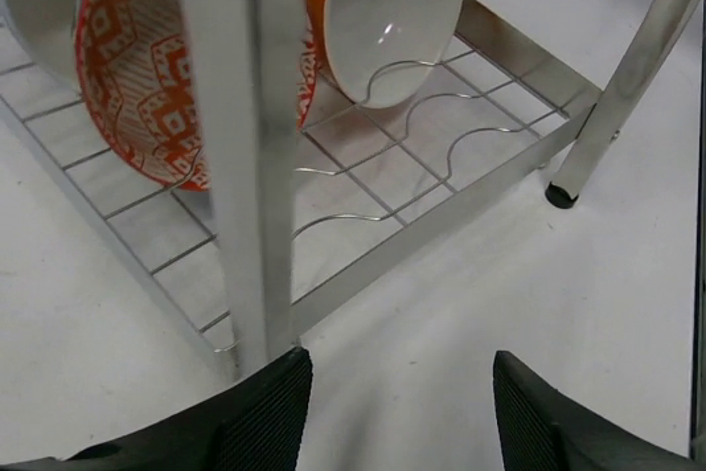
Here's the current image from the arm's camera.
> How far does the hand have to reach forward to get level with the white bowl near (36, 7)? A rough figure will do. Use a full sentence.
The white bowl near (36, 7) lies ahead of the gripper tips, along the gripper axis, by 18 cm.
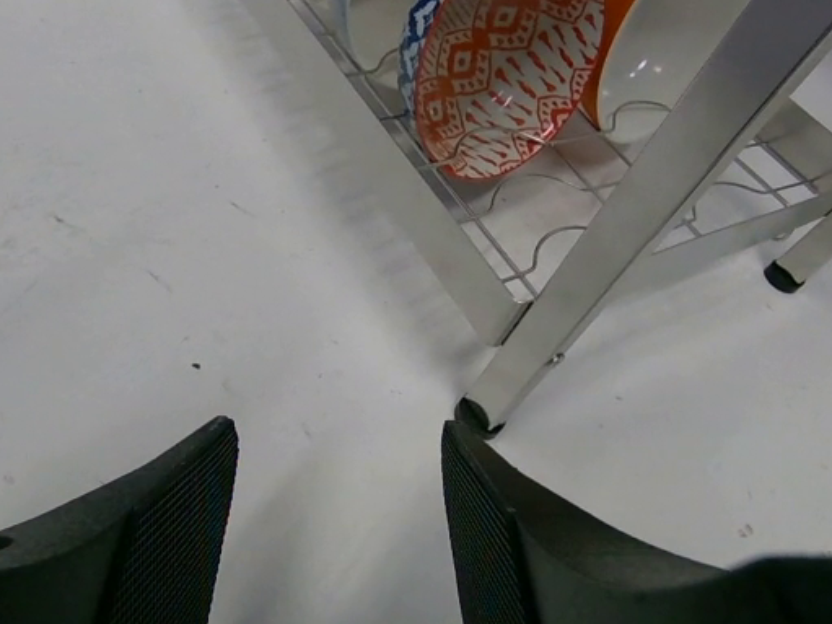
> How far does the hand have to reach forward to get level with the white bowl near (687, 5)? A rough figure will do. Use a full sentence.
The white bowl near (687, 5) lies ahead of the gripper tips, along the gripper axis, by 32 cm.
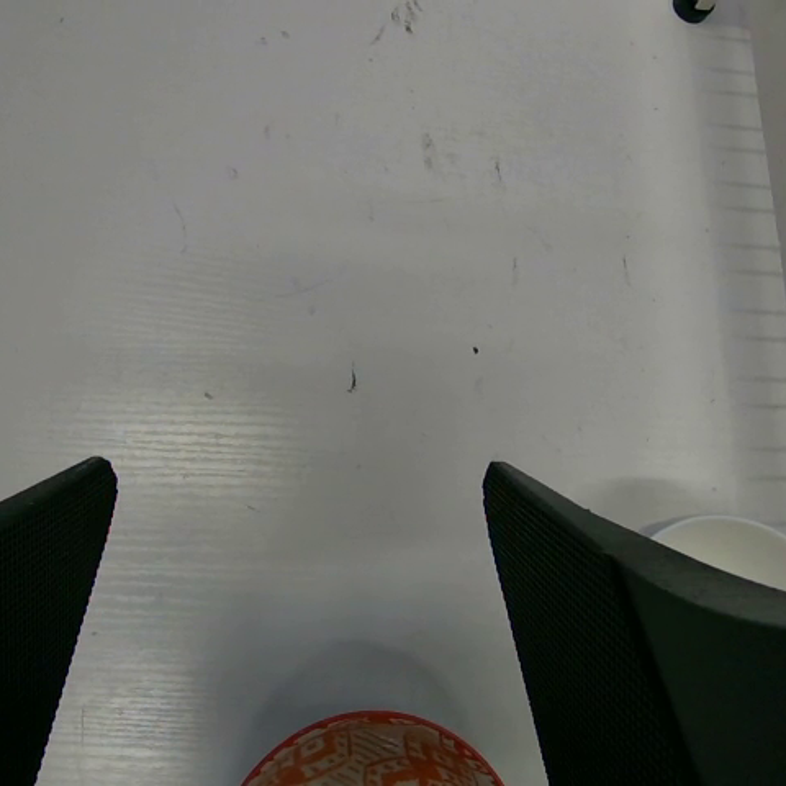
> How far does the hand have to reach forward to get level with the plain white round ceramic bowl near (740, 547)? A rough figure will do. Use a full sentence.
The plain white round ceramic bowl near (740, 547) lies ahead of the gripper tips, along the gripper axis, by 4 cm.
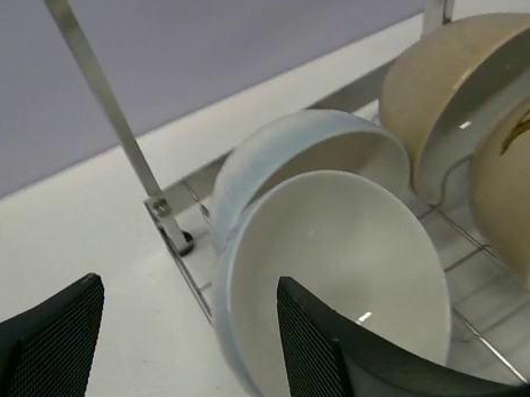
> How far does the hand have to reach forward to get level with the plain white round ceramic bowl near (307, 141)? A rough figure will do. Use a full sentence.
The plain white round ceramic bowl near (307, 141) lies ahead of the gripper tips, along the gripper axis, by 9 cm.
